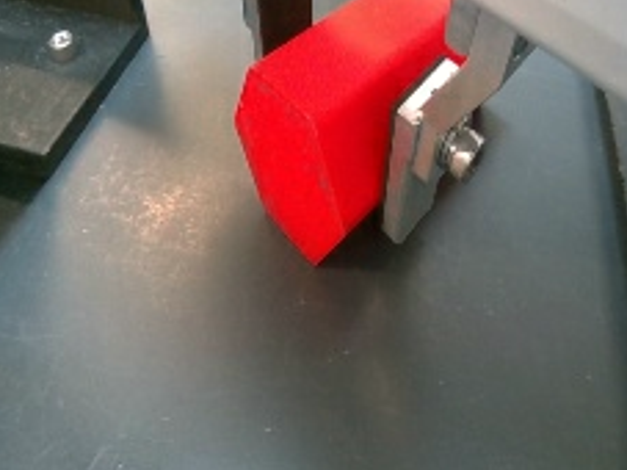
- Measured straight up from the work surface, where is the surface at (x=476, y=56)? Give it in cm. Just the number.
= 5.5
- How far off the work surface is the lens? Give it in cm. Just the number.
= 11.5
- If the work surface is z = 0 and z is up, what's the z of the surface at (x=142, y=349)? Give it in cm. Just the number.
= 0.0
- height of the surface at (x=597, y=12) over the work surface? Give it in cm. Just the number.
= 8.4
